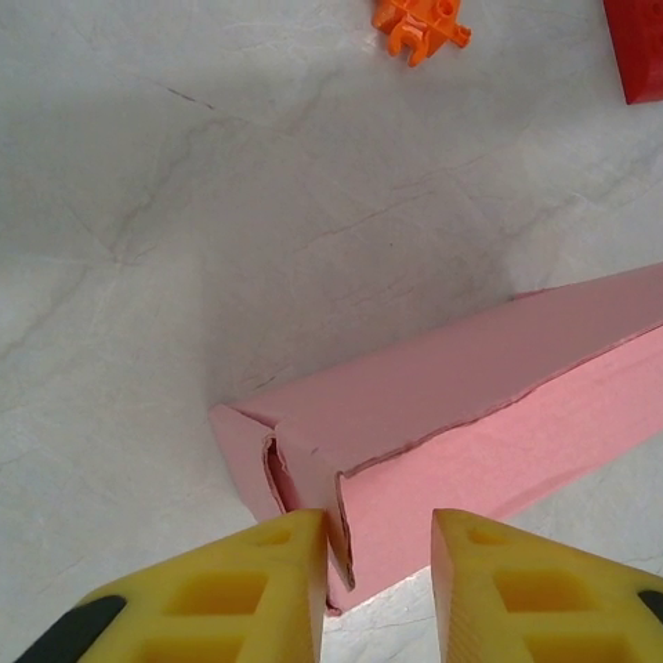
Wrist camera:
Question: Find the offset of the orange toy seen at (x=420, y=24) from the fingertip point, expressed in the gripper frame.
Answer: right by 1.9 cm, then up by 9.0 cm, then forward by 19.8 cm

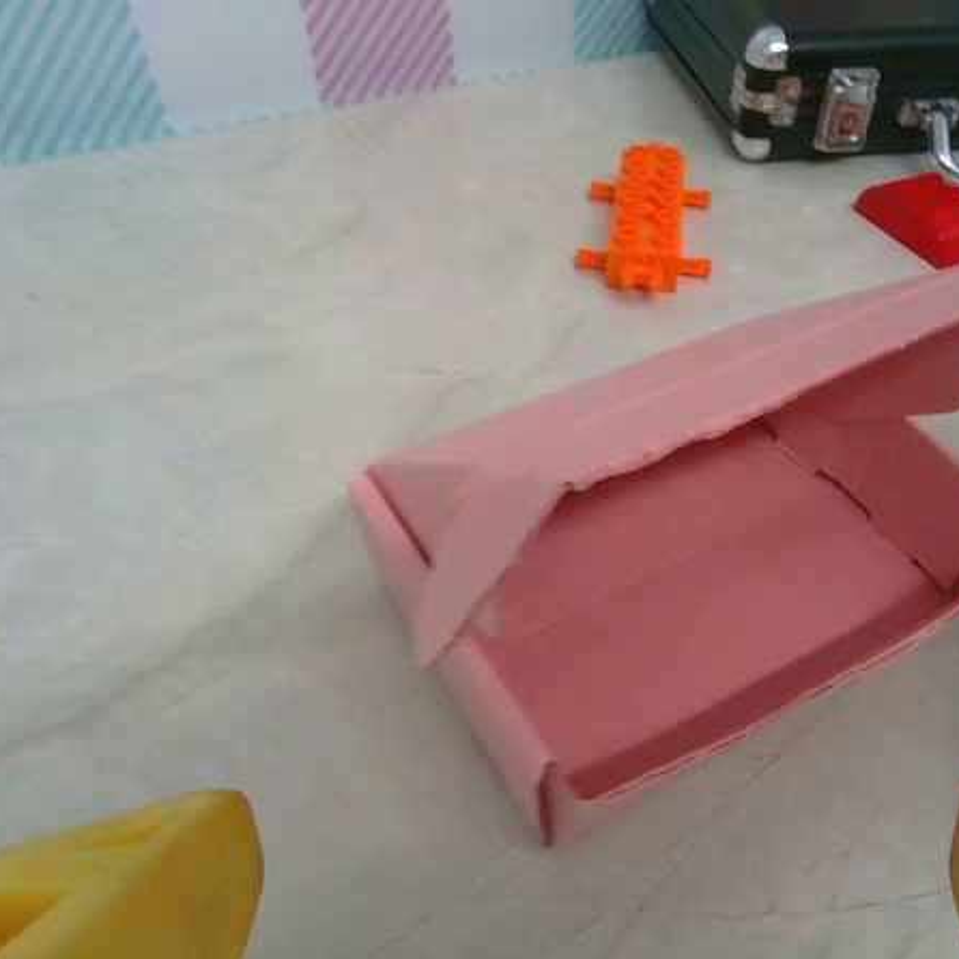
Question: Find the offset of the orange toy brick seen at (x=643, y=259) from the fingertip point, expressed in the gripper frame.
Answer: right by 2.0 cm, then up by 1.4 cm, then forward by 30.1 cm

